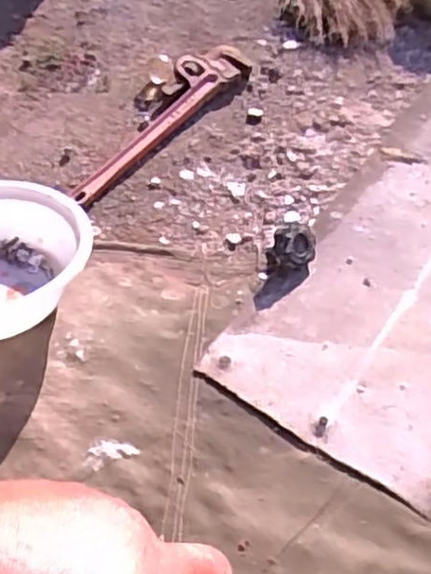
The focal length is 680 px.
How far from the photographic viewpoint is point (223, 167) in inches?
38.09

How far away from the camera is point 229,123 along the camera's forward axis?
1.024 metres

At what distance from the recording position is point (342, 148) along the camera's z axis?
96.6cm

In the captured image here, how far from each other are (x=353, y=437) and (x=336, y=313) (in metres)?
0.157

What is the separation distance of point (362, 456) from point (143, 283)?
0.332 meters

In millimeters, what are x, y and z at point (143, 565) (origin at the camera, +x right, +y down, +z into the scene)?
(-25, 97, 232)

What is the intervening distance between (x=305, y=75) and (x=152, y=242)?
1.269ft

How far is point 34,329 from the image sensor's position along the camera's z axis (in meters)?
0.771

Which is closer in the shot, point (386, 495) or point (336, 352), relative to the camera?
point (386, 495)

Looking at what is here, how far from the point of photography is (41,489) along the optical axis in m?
0.252

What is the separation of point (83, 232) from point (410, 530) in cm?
45.7

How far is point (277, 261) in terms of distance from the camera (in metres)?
0.835

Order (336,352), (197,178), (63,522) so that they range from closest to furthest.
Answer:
(63,522), (336,352), (197,178)

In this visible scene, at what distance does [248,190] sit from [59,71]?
0.400m

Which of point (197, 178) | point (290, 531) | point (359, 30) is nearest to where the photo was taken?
point (290, 531)

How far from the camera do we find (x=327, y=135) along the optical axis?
98.2cm

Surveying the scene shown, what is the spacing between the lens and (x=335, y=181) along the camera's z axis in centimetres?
93.4

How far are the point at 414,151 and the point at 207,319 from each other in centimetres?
39.1

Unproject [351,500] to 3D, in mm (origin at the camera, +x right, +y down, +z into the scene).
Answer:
(131, 208, 659)

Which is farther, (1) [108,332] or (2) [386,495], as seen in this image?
(1) [108,332]

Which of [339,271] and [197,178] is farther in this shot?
[197,178]

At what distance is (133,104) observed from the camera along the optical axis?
3.439 ft

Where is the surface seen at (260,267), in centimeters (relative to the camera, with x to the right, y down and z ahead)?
(5.5, -2.3, 84.9)
